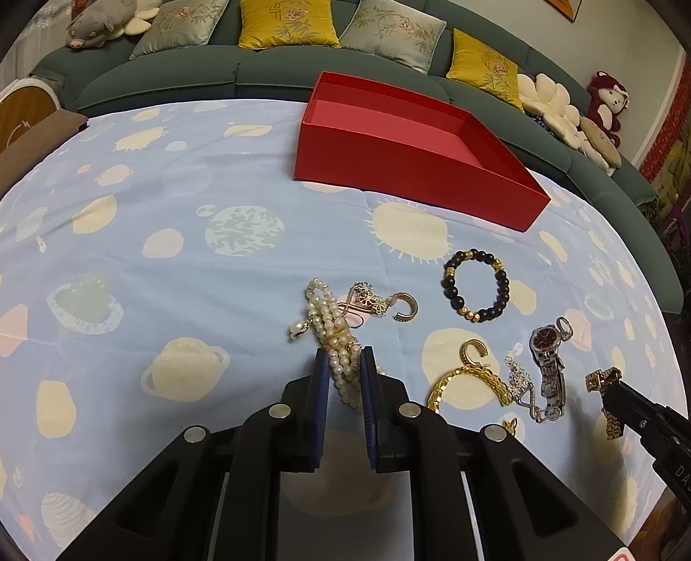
Camera distance of pixel (279, 449)?
66 mm

Guess how far pixel (462, 206) is from the lens.
227 mm

Taking 200 mm as the threshold, is pixel (392, 133) beyond it from the camera? Yes or no?
Yes

